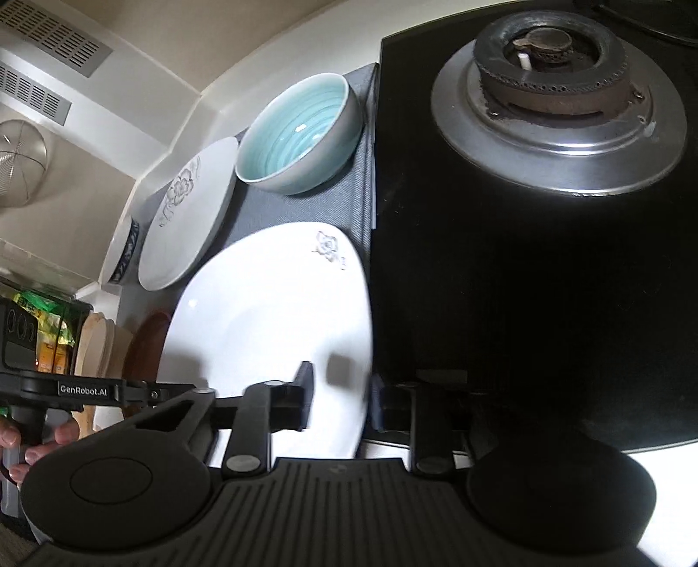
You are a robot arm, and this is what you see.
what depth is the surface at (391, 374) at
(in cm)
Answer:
Relative to the camera, the surface at (391, 374) sits at a depth of 16.3 cm.
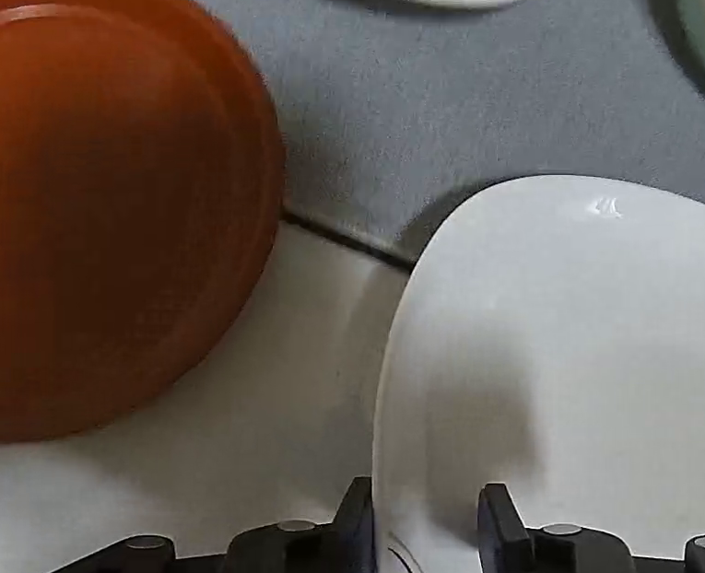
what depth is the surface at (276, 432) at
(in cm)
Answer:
Relative to the camera, the surface at (276, 432) sits at a depth of 17.5 cm.
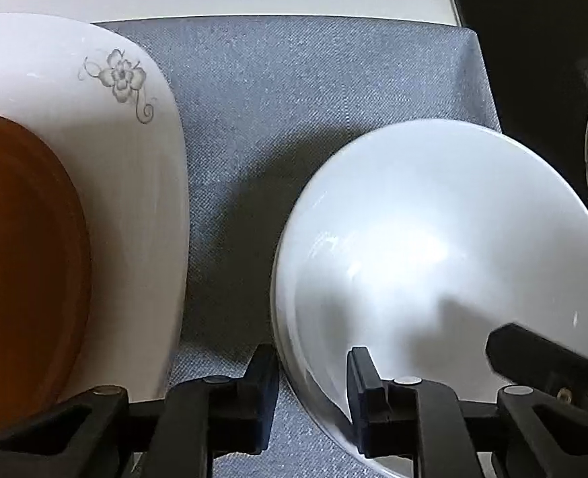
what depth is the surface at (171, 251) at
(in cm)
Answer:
Relative to the camera, the surface at (171, 251) sits at a depth of 17.3 cm.
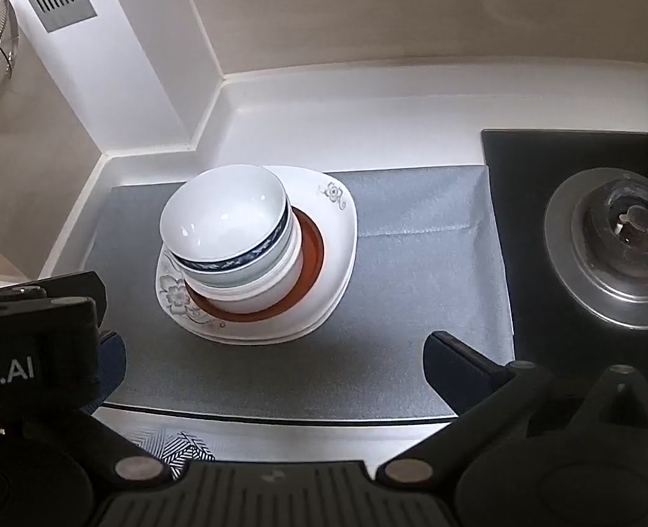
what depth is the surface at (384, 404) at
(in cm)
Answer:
Relative to the camera, the surface at (384, 404) sits at a depth of 39.3 cm.
